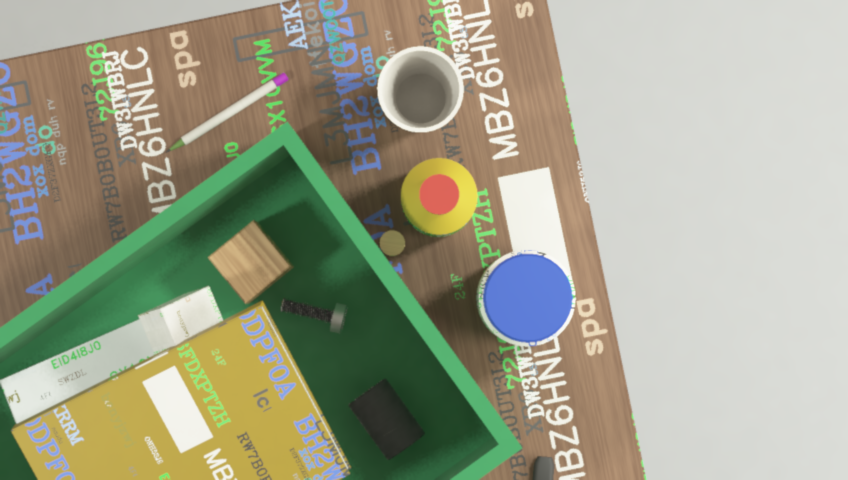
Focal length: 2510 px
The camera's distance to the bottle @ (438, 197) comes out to 1.87 metres.
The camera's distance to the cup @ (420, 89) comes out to 1.99 metres.
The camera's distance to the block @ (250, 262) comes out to 1.94 metres.
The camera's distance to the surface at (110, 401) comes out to 1.87 metres.
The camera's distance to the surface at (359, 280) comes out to 1.98 metres.
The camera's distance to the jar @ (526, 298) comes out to 1.87 metres.
